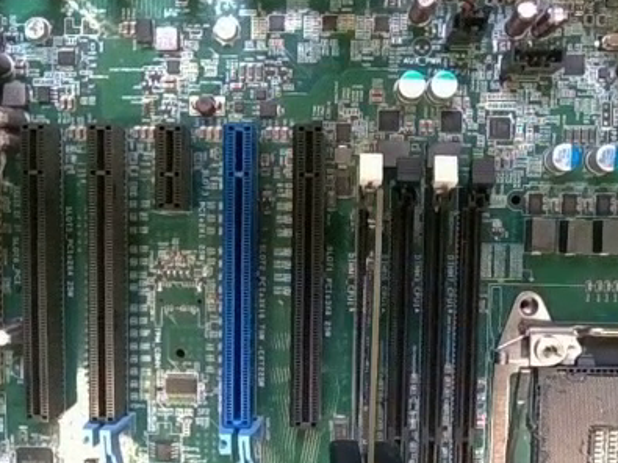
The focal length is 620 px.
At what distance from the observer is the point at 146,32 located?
19.2cm

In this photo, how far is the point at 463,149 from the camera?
18.8cm

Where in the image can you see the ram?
(373, 360)

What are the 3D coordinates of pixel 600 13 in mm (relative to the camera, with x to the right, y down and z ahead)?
(87, -65, 186)

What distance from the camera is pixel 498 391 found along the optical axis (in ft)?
0.607

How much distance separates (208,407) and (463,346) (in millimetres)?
82

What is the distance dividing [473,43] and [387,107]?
32 millimetres

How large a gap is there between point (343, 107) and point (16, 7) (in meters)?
0.105

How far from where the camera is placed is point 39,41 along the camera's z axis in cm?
19.3

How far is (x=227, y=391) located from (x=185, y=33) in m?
0.110

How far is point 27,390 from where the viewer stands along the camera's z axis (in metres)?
0.184

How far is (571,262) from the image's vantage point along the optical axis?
186mm

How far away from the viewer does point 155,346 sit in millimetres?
192

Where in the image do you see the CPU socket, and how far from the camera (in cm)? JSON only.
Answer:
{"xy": [610, 437], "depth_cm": 18.3}

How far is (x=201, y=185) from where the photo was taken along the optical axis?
0.192 m

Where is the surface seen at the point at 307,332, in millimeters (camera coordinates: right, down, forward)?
(0, 31, 185)
